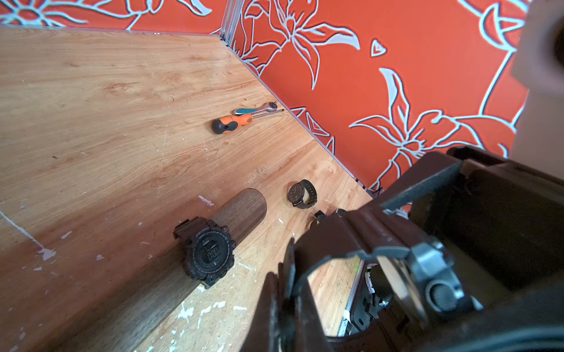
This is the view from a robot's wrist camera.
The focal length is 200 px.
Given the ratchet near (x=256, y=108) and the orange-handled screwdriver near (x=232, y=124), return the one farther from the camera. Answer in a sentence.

Out of the ratchet near (x=256, y=108) and the orange-handled screwdriver near (x=232, y=124), the one further from the camera is the ratchet.

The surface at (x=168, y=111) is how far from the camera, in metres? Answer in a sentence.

The camera sees the surface at (x=168, y=111) at a depth of 0.391 m.

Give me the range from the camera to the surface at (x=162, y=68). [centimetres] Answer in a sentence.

The surface at (x=162, y=68) appears at a camera distance of 44.6 cm.

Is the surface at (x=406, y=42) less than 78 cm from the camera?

Yes

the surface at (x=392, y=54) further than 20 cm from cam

Yes

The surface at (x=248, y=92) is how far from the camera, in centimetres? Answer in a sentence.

The camera is separated from the surface at (x=248, y=92) by 56.5 cm.

